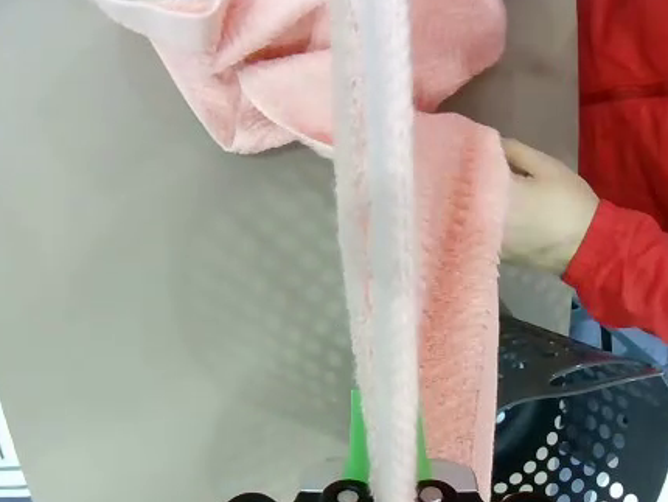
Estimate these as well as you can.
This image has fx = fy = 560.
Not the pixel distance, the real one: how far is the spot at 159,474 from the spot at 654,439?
About 47.7 cm, straight-line.
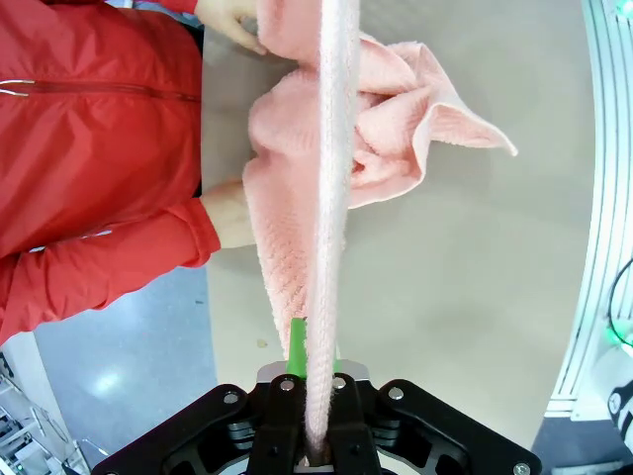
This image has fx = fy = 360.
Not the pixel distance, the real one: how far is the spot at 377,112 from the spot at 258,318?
About 37.8 cm, straight-line.
